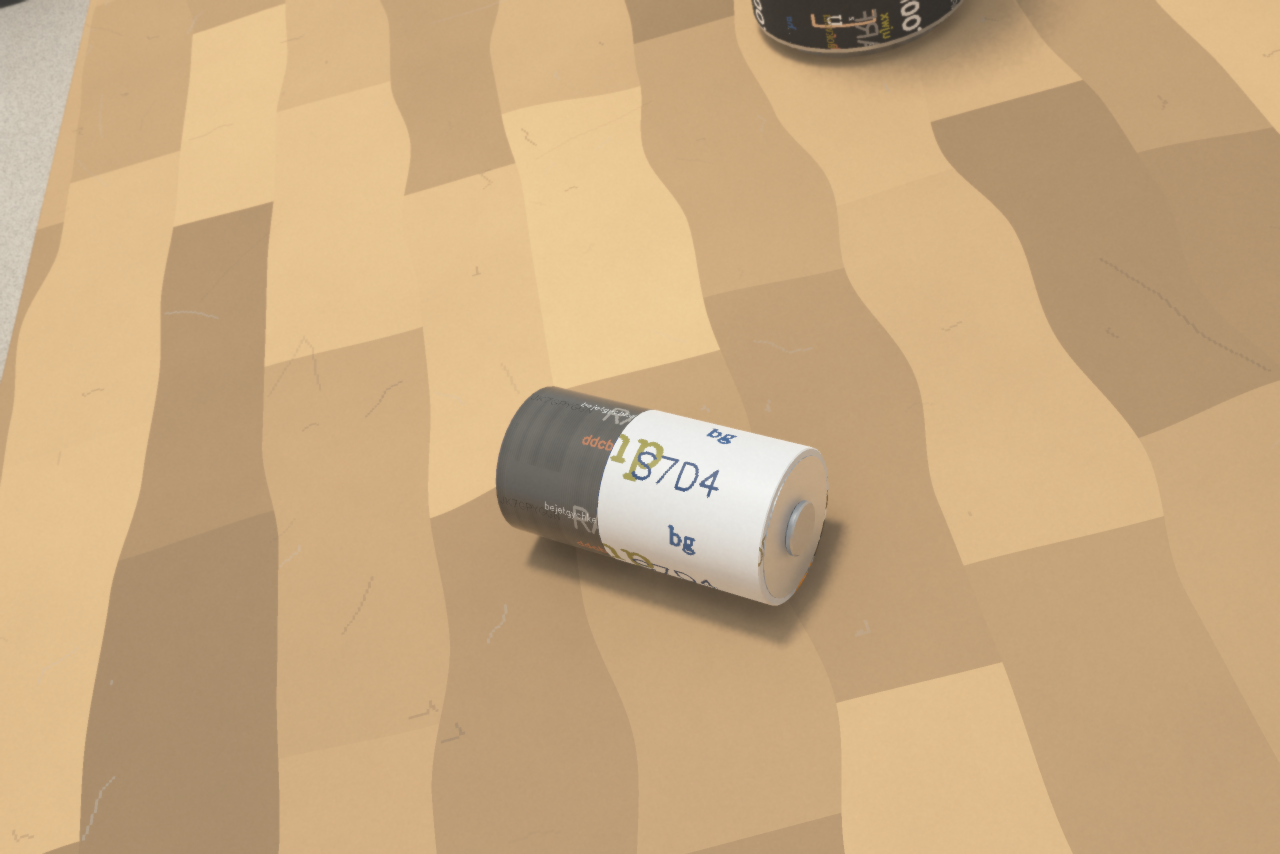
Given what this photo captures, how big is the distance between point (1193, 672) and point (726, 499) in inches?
2.87

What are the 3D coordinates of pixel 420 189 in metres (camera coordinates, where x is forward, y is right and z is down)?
(0.336, -0.052, -0.056)

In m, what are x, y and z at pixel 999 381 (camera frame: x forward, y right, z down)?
(0.254, 0.065, -0.008)

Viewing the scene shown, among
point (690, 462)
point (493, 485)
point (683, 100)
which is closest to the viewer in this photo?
point (690, 462)

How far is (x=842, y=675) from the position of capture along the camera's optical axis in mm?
220

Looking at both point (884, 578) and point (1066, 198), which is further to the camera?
point (1066, 198)

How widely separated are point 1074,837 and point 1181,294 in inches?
4.33

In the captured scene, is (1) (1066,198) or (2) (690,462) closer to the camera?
(2) (690,462)

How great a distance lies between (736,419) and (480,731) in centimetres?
7.5

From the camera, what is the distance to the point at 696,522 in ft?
0.720

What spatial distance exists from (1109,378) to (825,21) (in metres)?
0.119

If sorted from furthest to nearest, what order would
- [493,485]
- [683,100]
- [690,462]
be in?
[683,100], [493,485], [690,462]

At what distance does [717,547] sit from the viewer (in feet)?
0.717

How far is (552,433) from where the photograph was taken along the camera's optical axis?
0.234m

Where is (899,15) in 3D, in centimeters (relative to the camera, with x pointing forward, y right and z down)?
(32.1, 5.9, -9.3)

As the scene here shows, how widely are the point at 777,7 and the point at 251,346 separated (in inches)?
5.63

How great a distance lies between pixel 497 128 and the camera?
346 millimetres

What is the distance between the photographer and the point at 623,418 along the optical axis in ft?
0.764

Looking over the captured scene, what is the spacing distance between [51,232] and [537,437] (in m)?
0.190

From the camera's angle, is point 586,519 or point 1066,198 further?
point 1066,198

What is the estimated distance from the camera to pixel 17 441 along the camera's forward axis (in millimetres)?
306

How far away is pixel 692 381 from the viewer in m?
0.272

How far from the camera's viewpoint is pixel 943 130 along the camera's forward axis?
30.6 centimetres
